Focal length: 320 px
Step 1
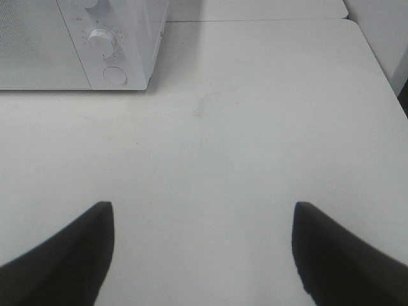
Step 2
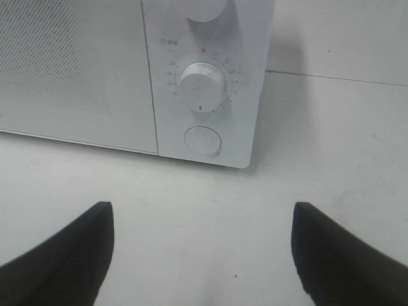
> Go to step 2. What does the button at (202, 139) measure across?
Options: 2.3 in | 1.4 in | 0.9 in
1.4 in
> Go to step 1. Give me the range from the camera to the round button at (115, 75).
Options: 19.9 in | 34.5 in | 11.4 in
19.9 in
